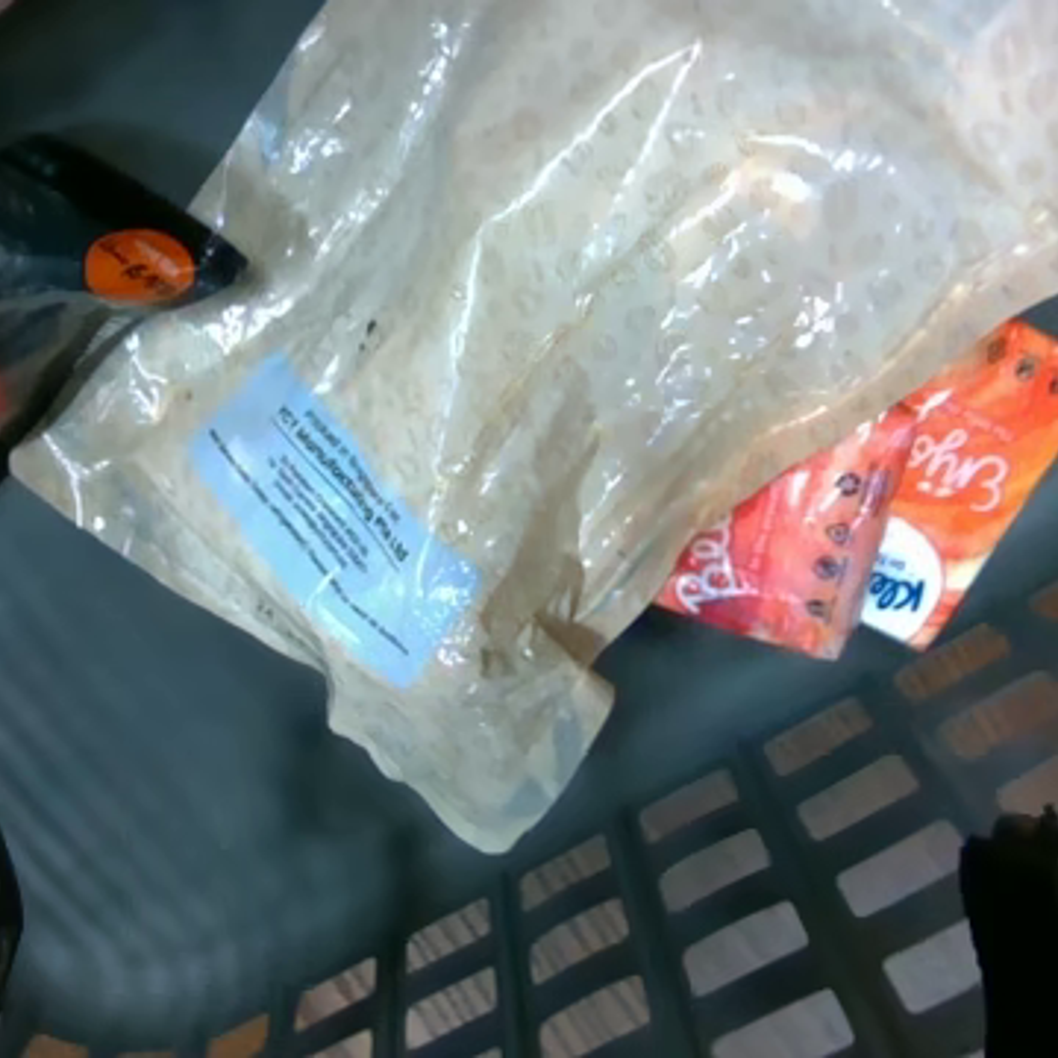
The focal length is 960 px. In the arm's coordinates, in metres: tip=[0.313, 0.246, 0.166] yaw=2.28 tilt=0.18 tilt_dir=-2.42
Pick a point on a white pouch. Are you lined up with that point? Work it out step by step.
White pouch: pixel (633, 230)
Spot straight below the gripper: (499, 566)
Gap right in the picture ≈ 0.023 m
Gap up in the picture ≈ 0.064 m
Picture right, in the arm's axes = (cos(yaw), sin(yaw)) = (cos(2.28), sin(2.28)) = (-0.651, 0.759)
Picture up, in the arm's axes = (-sin(yaw), cos(yaw)) = (-0.759, -0.651)
Move = gap right × picture right + gap up × picture up = 0.023 × (-0.651, 0.759) + 0.064 × (-0.759, -0.651) = (-0.064, -0.024) m
New position = tip + move = (0.313, 0.246) + (-0.064, -0.024) = (0.249, 0.222) m
Distance to move = √((-0.064)² + (-0.024)²) = 0.068 m
Lined up (within 0.02 m)? 0.068 ≥ 0.02, so no
